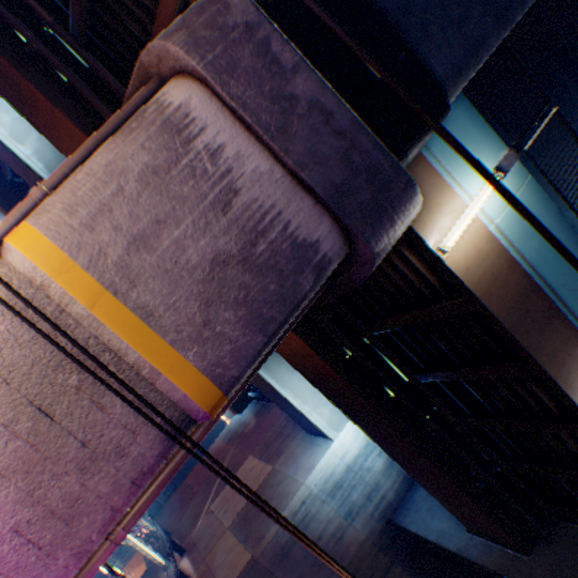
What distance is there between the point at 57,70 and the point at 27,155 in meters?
5.91

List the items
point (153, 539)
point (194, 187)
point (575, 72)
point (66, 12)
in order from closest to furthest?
point (194, 187), point (66, 12), point (153, 539), point (575, 72)

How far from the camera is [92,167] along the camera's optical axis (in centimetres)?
564

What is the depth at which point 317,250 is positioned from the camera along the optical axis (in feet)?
21.6

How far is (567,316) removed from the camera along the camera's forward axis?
9.27m

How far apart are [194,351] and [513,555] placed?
39.4 ft

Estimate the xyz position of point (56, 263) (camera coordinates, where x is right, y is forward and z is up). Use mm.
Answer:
(-2689, 5172, 282)

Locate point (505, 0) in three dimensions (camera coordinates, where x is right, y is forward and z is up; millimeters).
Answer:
(3423, 8797, 4579)

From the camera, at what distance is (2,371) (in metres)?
4.78

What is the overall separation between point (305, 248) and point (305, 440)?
13.5m

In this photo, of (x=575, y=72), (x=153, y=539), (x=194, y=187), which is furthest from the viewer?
(x=575, y=72)

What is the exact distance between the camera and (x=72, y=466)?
4880 millimetres

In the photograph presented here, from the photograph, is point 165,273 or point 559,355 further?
point 559,355

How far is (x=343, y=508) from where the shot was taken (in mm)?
16265

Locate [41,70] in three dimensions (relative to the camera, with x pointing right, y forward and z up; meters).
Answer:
(-5.05, 9.58, 4.35)

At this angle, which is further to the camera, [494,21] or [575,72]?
[575,72]

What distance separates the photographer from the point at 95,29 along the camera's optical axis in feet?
32.1

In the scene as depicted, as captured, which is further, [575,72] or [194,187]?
[575,72]

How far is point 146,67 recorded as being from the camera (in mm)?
6564

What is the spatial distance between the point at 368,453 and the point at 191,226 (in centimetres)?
1373

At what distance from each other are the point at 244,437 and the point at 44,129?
1738 centimetres

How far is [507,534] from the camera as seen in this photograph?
1227 cm

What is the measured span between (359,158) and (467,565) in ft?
43.9
